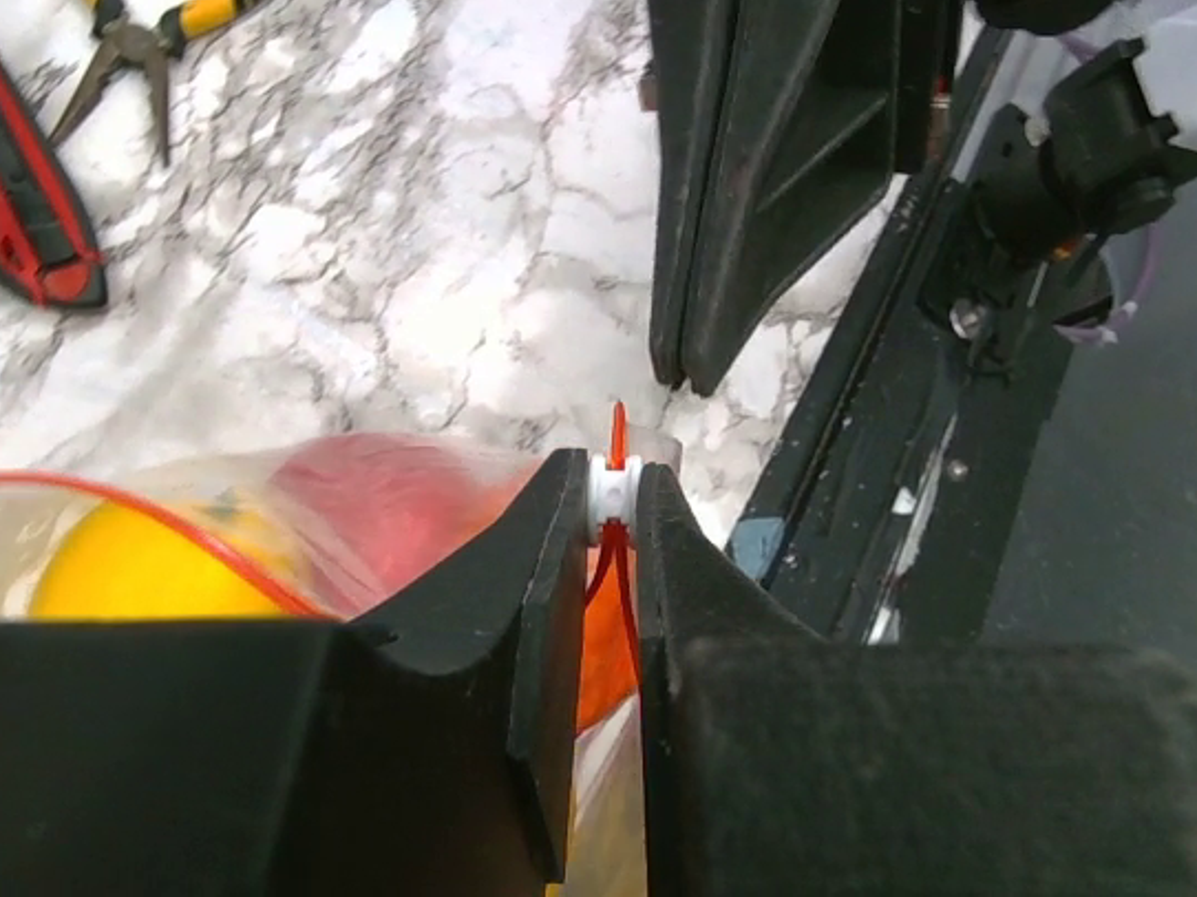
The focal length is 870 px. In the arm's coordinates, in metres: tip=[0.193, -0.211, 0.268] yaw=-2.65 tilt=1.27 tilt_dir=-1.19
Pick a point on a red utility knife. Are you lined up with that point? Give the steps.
Red utility knife: at (36, 233)
Spot straight below the gripper: (419, 625)
Error right in the image ≈ -0.168 m
Error up in the image ≈ 0.141 m
Image right, in the arm's axes = (cos(yaw), sin(yaw)) = (cos(-2.65), sin(-2.65)) = (-0.882, -0.472)
Image up, in the arm's axes = (-sin(yaw), cos(yaw)) = (0.472, -0.882)
Move = error right · image right + error up · image up = -0.168 · (-0.882, -0.472) + 0.141 · (0.472, -0.882) = (0.215, -0.045) m
New position = tip + move = (0.193, -0.211) + (0.215, -0.045) = (0.408, -0.256) m
Length of the move = √(0.215² + (-0.045)²) = 0.220 m
Lined up (within 0.02 m)? 0.220 ≥ 0.02, so no
